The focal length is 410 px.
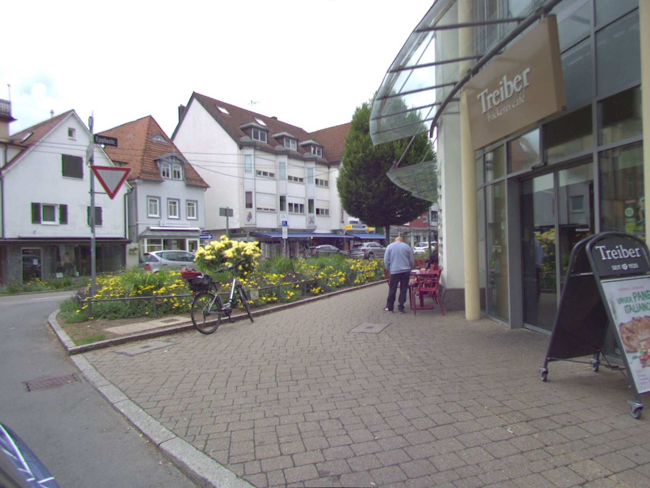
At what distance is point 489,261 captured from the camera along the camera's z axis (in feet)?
25.6

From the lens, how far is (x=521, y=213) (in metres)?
6.20

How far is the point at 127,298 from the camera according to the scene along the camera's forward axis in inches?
344

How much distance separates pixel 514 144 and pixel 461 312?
10.7 feet

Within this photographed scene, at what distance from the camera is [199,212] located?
3203 centimetres

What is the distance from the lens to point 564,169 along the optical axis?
5.37 metres

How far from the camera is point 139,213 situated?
2811cm

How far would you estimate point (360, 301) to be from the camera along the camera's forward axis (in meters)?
10.3

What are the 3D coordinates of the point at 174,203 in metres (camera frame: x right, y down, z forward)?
(-11.13, -2.93, 30.45)

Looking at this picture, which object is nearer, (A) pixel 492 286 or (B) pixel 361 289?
(A) pixel 492 286

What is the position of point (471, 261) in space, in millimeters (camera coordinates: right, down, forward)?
(2550, 301, 6977)

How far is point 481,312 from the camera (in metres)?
7.00

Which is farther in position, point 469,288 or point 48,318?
point 48,318

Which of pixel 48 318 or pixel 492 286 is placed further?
pixel 48 318

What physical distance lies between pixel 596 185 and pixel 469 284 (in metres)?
3.78

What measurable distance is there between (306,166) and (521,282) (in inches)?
1409

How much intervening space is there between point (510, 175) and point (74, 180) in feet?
85.6

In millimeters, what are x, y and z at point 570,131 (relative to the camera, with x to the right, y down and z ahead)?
(3425, -1517, 5548)

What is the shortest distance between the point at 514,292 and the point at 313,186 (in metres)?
35.4

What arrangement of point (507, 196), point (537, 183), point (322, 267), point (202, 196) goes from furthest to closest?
point (202, 196)
point (322, 267)
point (507, 196)
point (537, 183)

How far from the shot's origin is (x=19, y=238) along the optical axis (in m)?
22.4

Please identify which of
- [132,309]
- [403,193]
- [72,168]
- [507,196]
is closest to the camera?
[507,196]

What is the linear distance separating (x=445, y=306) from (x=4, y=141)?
104 feet
